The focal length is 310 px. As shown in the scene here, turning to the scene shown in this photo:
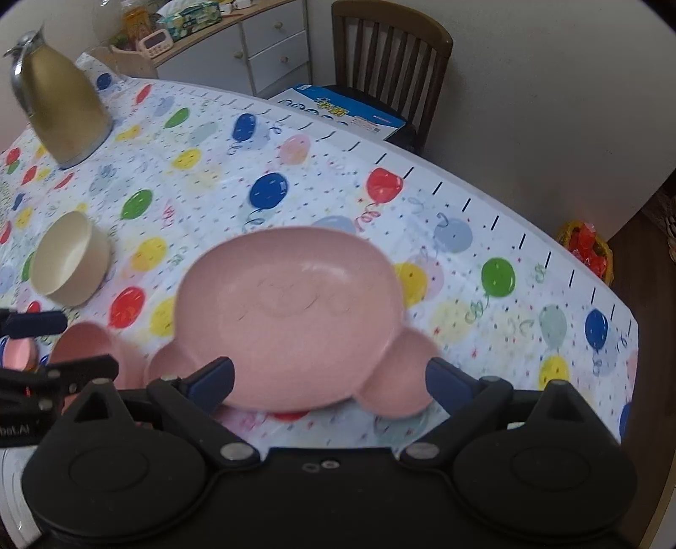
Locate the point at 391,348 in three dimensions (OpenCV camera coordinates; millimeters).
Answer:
(48, 49, 244)

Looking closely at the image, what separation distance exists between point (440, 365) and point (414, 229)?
0.699ft

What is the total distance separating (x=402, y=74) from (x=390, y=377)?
0.927 m

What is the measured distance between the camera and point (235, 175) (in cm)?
34.6

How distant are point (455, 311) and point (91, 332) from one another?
1.113ft

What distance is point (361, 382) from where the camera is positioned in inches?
9.12

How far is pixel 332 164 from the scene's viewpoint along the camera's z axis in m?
0.342

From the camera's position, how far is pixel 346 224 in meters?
0.312

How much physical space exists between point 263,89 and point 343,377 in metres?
0.965

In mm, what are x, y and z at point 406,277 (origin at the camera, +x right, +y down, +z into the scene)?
(69, -9, 286)

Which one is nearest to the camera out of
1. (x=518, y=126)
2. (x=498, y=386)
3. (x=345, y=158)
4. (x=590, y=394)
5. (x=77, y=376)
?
(x=498, y=386)

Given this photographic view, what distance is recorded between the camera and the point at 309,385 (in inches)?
9.48

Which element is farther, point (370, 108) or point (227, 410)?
point (370, 108)

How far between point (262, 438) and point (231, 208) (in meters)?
0.235

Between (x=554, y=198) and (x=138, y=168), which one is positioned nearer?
(x=138, y=168)

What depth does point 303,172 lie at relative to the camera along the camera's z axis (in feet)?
1.120

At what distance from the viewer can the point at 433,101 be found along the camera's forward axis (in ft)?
2.336

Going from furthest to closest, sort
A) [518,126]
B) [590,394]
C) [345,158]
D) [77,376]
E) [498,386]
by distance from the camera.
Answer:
[518,126], [345,158], [590,394], [77,376], [498,386]

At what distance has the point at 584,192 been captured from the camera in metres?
0.745

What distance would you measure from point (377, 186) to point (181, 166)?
254 millimetres

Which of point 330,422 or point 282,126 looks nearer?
point 330,422

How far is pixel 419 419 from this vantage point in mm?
235

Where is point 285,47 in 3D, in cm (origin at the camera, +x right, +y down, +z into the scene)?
(-15.0, -78.8, 80.2)
